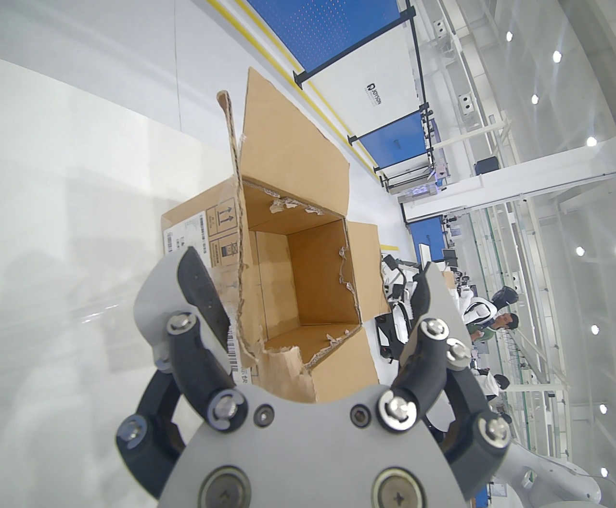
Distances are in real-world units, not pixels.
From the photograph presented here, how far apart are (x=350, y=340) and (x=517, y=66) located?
6983 mm

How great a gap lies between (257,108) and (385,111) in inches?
131.48

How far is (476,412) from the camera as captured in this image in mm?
66

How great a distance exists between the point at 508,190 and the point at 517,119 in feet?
5.25

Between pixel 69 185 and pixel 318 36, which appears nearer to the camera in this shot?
pixel 69 185

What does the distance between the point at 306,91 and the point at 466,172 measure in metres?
4.43

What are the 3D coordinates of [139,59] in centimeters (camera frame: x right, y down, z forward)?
(-76.0, -85.1, 92.7)

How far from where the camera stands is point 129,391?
250 mm

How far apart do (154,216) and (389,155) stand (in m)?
4.47

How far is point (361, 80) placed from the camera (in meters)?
2.40

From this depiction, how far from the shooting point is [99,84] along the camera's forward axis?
77.6cm

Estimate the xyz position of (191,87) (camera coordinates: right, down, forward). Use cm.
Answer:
(-63.2, -86.1, 114.1)

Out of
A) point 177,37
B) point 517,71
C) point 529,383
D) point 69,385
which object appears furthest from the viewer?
point 529,383

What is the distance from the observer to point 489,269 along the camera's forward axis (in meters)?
5.69

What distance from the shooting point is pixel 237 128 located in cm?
141.5

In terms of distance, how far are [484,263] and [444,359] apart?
712.3 cm

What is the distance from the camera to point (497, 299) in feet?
8.19

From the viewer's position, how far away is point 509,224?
5.27 metres

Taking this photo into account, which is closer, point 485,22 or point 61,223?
point 61,223

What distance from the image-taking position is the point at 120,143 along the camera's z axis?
0.29 metres

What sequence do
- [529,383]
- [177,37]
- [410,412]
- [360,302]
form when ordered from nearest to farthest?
[410,412]
[360,302]
[177,37]
[529,383]

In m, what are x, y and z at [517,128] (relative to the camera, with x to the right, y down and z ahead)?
(4.252, -2.640, 4.485)

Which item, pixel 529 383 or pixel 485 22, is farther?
pixel 529 383
